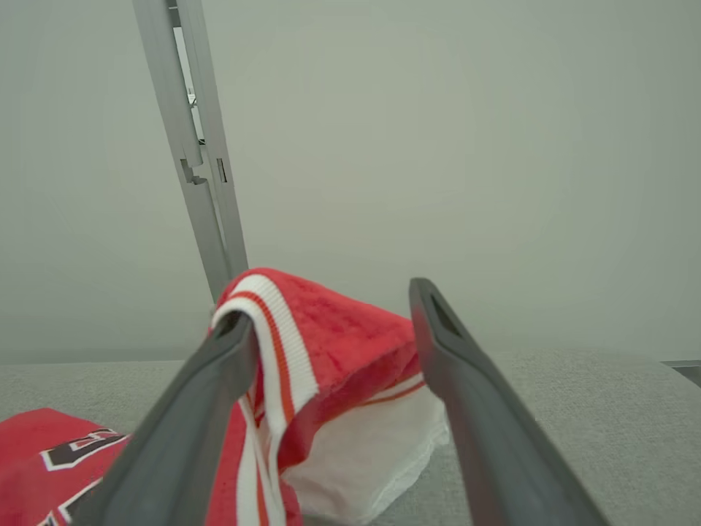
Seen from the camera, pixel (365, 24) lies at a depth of 42.8 cm.
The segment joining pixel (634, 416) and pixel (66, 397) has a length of 51.2 cm.
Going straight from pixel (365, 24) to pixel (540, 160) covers 30.7 cm.
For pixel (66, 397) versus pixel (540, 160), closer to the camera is pixel (66, 397).
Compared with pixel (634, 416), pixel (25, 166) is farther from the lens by 16.1 cm.
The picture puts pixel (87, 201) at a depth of 51.5 cm.
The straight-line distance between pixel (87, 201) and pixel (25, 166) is 9.4 cm.
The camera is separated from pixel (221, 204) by 53.4 cm.
